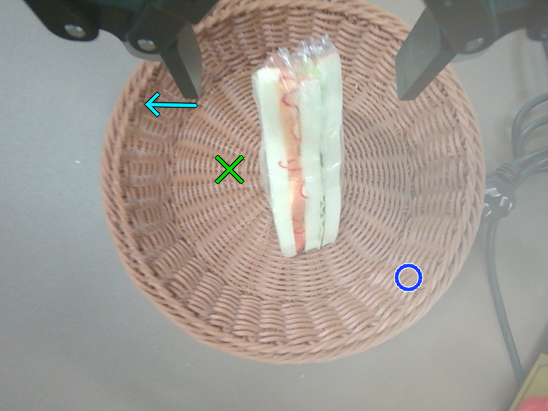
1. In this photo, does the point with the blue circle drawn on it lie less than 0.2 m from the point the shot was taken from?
No.
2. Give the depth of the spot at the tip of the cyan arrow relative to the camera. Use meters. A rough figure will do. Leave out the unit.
0.27
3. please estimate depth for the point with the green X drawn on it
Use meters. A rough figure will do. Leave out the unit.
0.29
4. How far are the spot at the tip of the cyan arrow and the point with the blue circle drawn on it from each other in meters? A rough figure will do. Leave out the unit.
0.25
